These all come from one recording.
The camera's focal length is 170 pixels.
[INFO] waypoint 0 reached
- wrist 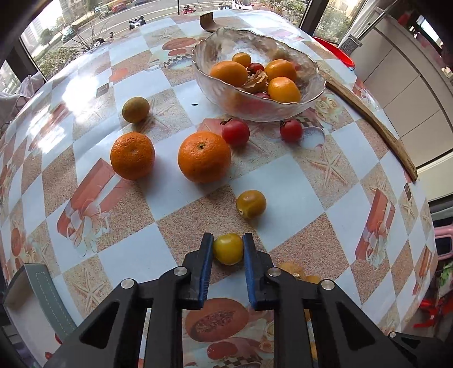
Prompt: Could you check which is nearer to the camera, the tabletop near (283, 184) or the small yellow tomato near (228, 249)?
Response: the small yellow tomato

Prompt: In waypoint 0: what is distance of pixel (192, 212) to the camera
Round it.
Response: ~5 inches

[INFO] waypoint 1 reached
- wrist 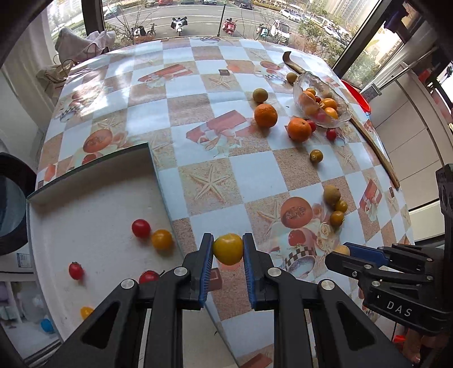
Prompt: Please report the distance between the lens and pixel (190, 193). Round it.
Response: ~8 inches

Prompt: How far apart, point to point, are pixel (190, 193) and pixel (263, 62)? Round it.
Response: ~14 inches

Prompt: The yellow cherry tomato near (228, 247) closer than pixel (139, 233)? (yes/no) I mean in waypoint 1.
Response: yes

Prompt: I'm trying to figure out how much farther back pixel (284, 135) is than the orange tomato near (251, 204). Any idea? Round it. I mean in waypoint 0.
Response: ~1 inch

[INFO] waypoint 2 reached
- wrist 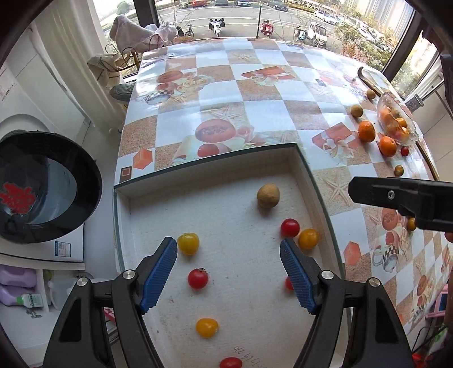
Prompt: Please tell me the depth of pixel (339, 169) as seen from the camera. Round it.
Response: ~8 inches

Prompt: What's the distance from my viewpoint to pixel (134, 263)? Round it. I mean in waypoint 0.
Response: ~5 inches

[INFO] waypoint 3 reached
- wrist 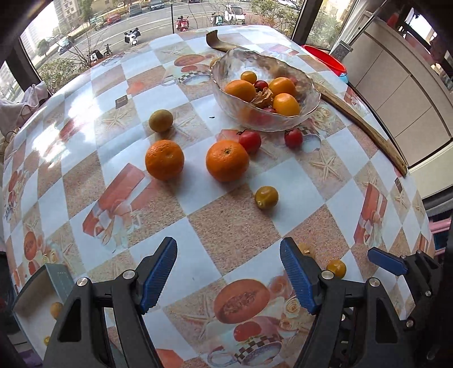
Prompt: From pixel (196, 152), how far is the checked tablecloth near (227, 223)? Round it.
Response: ~3 inches

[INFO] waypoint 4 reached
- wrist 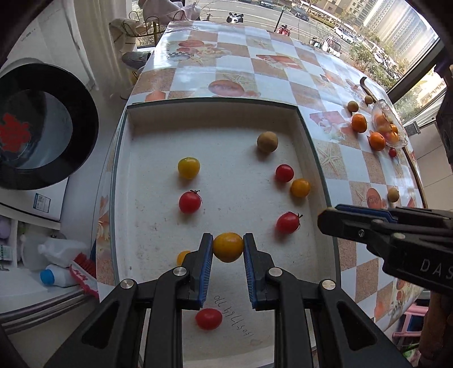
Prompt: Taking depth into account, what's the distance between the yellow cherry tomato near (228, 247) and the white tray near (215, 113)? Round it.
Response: ~6 inches

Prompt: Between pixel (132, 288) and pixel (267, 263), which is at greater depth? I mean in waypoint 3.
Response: pixel (267, 263)

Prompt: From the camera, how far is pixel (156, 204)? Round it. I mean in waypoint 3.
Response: ~6 inches

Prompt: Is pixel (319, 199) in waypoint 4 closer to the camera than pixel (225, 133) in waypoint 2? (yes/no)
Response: yes

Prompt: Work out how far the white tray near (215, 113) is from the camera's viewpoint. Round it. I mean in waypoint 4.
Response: ~8 inches

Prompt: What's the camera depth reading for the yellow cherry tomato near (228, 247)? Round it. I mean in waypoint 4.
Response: ~4 inches

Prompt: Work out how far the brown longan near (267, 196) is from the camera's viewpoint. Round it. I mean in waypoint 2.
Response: ~7 inches

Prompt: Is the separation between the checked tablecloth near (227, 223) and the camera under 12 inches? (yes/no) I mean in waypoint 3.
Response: yes

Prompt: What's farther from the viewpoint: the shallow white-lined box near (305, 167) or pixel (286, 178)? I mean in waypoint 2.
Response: pixel (286, 178)

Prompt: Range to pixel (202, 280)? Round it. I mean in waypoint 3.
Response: ~5 inches

